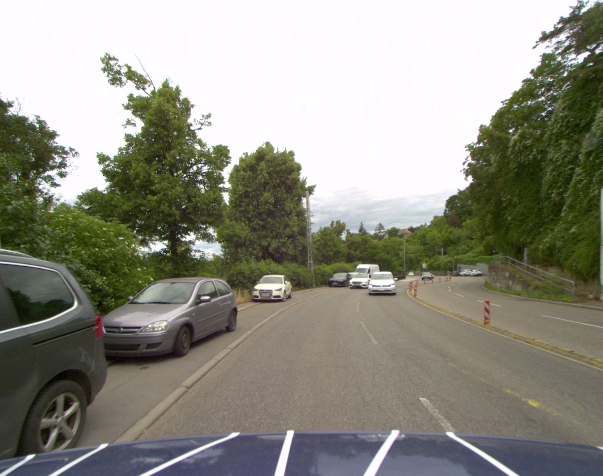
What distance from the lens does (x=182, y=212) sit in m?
14.8

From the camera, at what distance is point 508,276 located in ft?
77.3

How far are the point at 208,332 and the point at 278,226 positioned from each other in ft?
74.1

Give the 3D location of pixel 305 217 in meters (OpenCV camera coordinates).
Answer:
(0.30, -1.93, 30.71)

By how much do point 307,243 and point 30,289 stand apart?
2725cm

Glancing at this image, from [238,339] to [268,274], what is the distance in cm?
1290

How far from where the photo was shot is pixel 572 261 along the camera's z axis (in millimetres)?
17325

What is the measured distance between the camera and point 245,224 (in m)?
28.4

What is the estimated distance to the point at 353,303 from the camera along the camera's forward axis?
52.7 ft

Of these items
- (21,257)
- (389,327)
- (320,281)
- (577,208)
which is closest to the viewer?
(21,257)

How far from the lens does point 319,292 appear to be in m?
23.8

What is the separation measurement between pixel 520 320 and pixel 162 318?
11.0m

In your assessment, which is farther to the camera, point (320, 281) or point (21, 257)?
point (320, 281)

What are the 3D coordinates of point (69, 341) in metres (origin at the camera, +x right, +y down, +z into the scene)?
(-2.04, 0.90, 2.55)

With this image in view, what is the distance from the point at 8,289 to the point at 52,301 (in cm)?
39

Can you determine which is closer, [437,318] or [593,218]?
[437,318]

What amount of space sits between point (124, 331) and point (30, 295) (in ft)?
9.15

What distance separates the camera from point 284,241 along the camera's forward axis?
28390 millimetres

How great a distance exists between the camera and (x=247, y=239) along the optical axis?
89.9 feet

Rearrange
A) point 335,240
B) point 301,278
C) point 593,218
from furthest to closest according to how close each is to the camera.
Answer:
1. point 335,240
2. point 301,278
3. point 593,218

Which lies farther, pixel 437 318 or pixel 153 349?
pixel 437 318

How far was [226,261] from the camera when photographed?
37923mm

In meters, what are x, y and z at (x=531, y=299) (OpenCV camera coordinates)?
(12.97, 3.57, 17.80)
